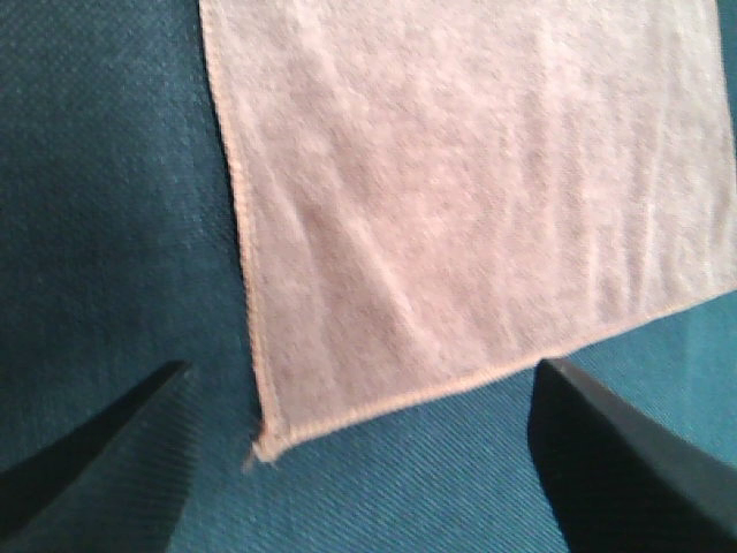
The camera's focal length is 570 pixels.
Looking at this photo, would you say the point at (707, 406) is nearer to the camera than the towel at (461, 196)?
no

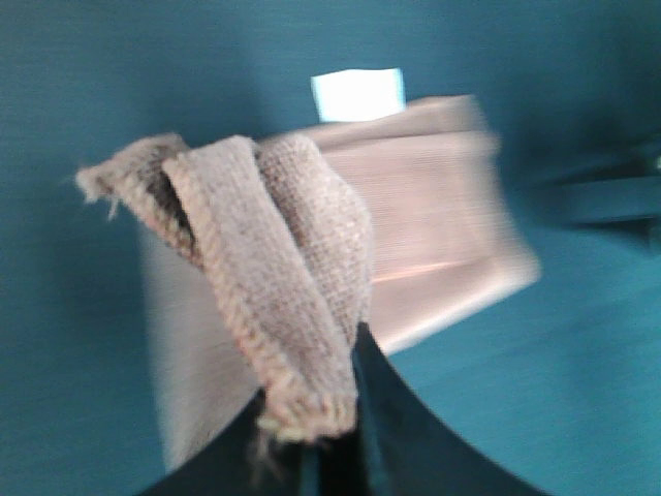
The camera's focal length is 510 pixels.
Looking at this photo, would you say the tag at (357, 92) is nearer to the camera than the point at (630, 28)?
yes

